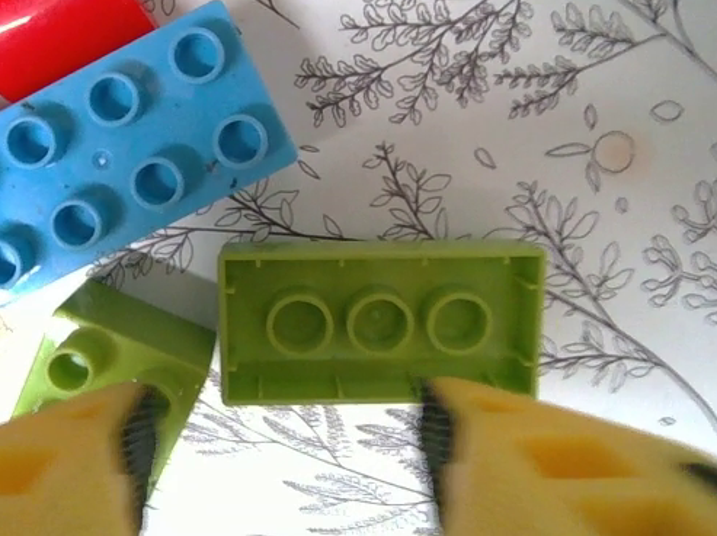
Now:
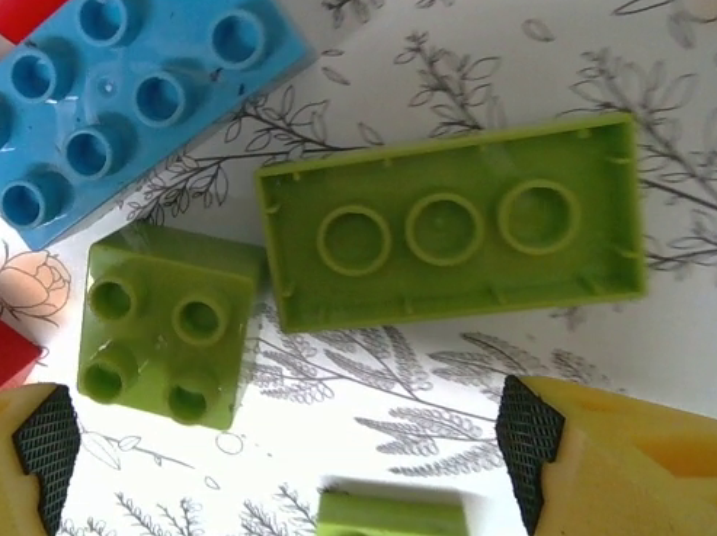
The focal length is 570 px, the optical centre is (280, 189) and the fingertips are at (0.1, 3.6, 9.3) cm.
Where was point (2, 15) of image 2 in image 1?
out of view
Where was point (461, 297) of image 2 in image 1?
[386, 384]
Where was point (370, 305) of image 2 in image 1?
[305, 384]
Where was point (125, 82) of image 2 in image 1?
[123, 160]
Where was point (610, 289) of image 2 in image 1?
[507, 387]
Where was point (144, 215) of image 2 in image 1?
[103, 274]
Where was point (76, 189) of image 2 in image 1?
[53, 253]
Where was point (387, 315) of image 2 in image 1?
[319, 396]
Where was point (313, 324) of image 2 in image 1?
[252, 399]
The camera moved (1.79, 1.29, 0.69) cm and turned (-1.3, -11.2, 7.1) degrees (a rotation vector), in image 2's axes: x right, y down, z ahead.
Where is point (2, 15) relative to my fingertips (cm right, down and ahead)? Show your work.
Same point in image 1: out of view, so can't triangulate
Depth by eye ≈ 10.3 cm
Right of the camera = (x − centre x) × depth ÷ focal length = (2 − 280) × 10.3 ÷ 570 = -5.0 cm
Down from the camera = (y − centre y) × depth ÷ focal length = (15 − 189) × 10.3 ÷ 570 = -3.1 cm
Offset = (right, down, depth) − fingertips = (-5.0, -3.1, 10.3) − (0.1, 3.6, 9.3) = (-5.1, -6.7, 1.0) cm
If I closed now, would that point be between the fingertips? no
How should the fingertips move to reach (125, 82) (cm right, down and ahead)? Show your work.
Same point in image 1: (123, 160)
Lens distortion: small
With the camera's turn undone = (123, 160) rotated by (1.3, 11.2, -7.1) degrees = (235, 160)
Parallax in x = 235 − 125 = 110 px
Pixels from centre = 235 − 280 = -45 px
Depth = (focal length × move right − pixels from centre × move ahead) ÷ parallax = (570 × 1.79 − (-45) × 0.69) ÷ 110 = (1020.3 − (-31.05)) ÷ 110 = 1051.35 ÷ 110 = 9.6 cm
Right of the camera = (x − centre x) × depth ÷ focal length = (125 − 280) × 9.6 ÷ 570 = -2.6 cm
Down from the camera = (y − centre y) × depth ÷ focal length = (82 − 189) × 9.6 ÷ 570 = -1.8 cm
Offset = (right, down, depth) − fingertips = (-2.6, -1.8, 9.6) − (0.1, 3.6, 9.3) = (-2.7, -5.4, 0.3) cm
If I closed now, would that point be between the fingertips? no
